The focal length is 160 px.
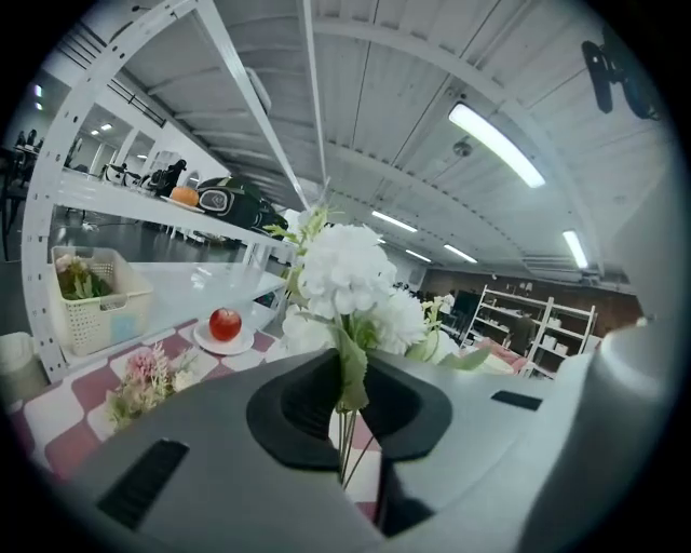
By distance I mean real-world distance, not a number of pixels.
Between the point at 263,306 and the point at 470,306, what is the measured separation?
5211 millimetres

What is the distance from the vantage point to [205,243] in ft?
9.35

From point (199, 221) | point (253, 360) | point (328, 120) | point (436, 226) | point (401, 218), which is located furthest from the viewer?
point (401, 218)

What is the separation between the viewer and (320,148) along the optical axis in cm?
109.3

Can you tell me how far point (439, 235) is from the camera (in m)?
4.26

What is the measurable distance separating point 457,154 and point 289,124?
151.6 centimetres

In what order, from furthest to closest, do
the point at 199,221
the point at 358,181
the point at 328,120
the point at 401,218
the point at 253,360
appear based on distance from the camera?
the point at 401,218
the point at 358,181
the point at 328,120
the point at 199,221
the point at 253,360

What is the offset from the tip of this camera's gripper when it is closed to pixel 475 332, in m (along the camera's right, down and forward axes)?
(3.654, 1.638, 3.516)

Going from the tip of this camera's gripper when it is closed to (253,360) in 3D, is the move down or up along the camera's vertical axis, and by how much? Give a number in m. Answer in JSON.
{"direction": "down", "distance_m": 0.151}

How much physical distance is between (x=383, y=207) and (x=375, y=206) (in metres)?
0.27

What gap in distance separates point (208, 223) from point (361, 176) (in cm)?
328.4

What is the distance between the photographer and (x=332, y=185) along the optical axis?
3.94 metres

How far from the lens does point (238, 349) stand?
322 millimetres

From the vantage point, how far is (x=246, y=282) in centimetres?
116.8

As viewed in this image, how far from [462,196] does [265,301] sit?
3563mm

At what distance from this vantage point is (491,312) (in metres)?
3.46

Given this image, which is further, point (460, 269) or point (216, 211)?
point (460, 269)

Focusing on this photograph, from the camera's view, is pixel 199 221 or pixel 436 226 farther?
pixel 436 226

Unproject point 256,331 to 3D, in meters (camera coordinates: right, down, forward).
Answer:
(-0.259, 0.178, 0.435)

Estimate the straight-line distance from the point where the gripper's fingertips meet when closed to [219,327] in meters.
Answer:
0.37

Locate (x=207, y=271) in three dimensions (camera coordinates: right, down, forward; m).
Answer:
(-0.975, 0.003, 0.973)

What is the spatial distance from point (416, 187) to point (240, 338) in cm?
304.3

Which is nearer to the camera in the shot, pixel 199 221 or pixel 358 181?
pixel 199 221

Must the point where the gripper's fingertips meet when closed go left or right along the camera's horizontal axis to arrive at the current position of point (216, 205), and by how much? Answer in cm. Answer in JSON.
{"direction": "left", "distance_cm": 63.7}

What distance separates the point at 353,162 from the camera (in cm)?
241.5

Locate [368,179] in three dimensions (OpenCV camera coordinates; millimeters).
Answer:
(520, -1882, 3067)

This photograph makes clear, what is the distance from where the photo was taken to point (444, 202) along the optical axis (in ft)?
8.22
